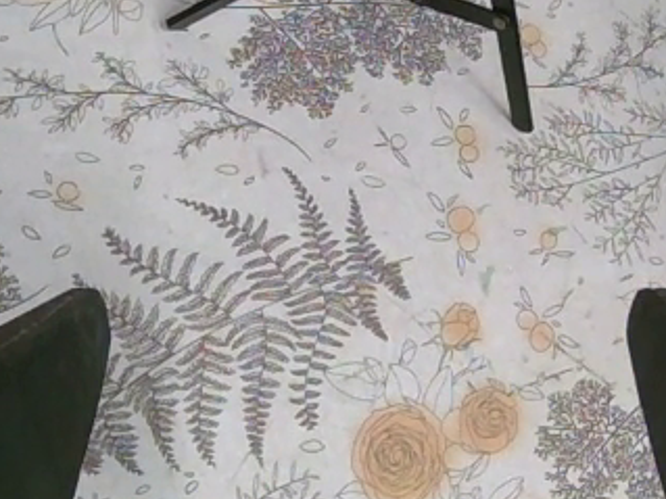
Q1. In three-dimensional space, how far apart are the surface at (24, 44) and the surface at (17, 224) (millimeters)? Answer in JSON.
A1. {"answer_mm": 66}

Q2. In the actual world, the surface at (280, 245) is how far from the surface at (138, 385) (millimeters)? Answer in JSON.
A2. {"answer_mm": 73}

Q3. The surface at (213, 155) closer than 100 millimetres to the lens? Answer in JSON.
A3. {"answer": false}

Q4. Compute the depth of the surface at (28, 393) in camera coordinates. [millimeters] Answer in JSON.
A4. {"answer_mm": 117}

Q5. Depth estimate for the surface at (24, 44), please. [millimeters] Answer in JSON.
A5. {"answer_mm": 327}

Q6. what depth is the surface at (17, 224) at
[millimeters] Answer in JSON.
A6. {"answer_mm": 320}

